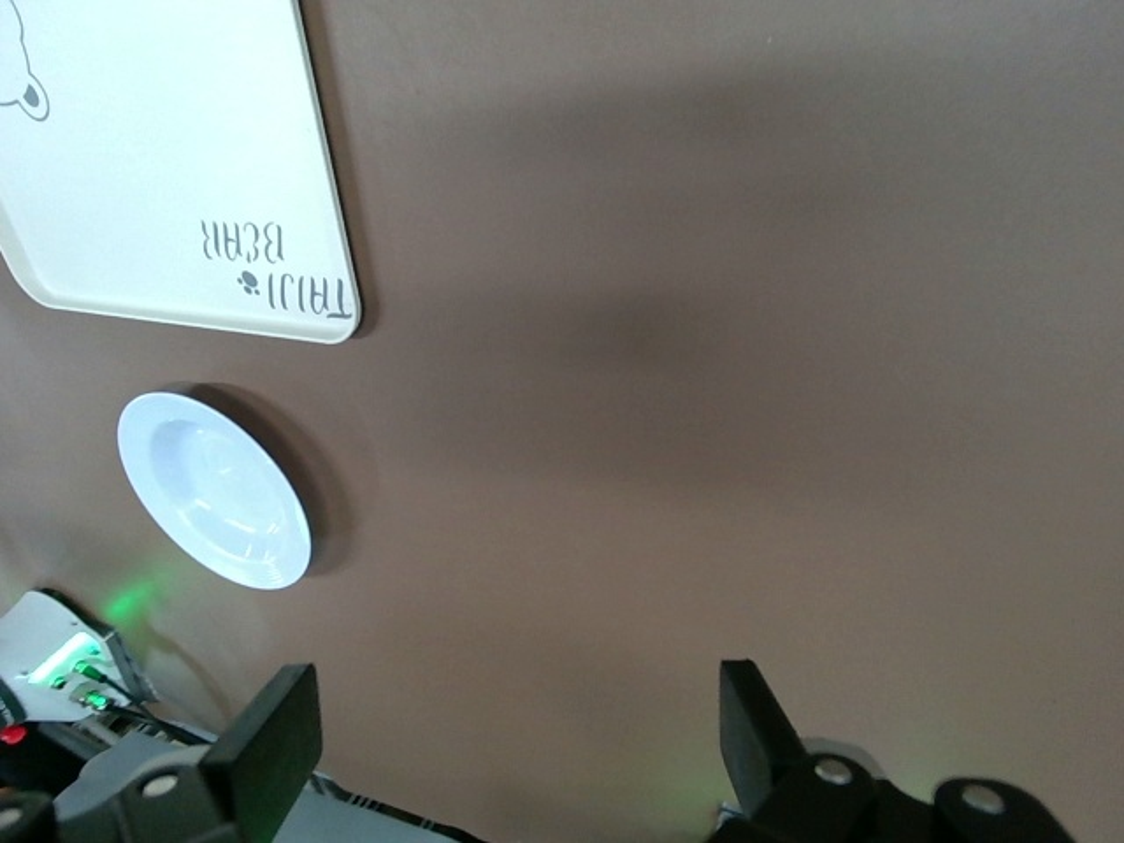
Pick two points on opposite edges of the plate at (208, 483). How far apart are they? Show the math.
Actual size ≈ 21.6 cm
Opposite edges: (128, 405), (300, 576)
Apparent size = √((300 − 128)² + (576 − 405)²) = 243 px
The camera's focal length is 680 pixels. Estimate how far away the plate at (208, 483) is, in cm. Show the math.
Depth = focal length × actual size ÷ apparent size = 680 × 21.6 ÷ 243 = 60.4 cm
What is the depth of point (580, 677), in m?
0.606
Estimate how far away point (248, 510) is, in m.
0.659
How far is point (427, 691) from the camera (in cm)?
71.6
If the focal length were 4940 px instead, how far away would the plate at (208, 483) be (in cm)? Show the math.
Depth = focal length × actual size ÷ apparent size = 4940 × 21.6 ÷ 243 = 439.1 cm
